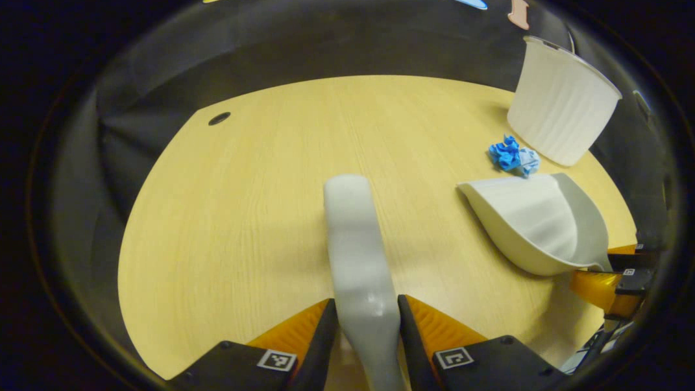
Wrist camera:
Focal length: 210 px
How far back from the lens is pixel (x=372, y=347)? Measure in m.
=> 0.088 metres
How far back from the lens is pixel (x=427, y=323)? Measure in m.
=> 0.089 metres
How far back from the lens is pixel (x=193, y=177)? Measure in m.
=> 0.263 metres
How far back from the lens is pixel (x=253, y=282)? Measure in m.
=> 0.162 metres
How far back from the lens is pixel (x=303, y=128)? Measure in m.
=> 0.312 metres
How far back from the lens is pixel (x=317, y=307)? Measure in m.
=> 0.119 metres
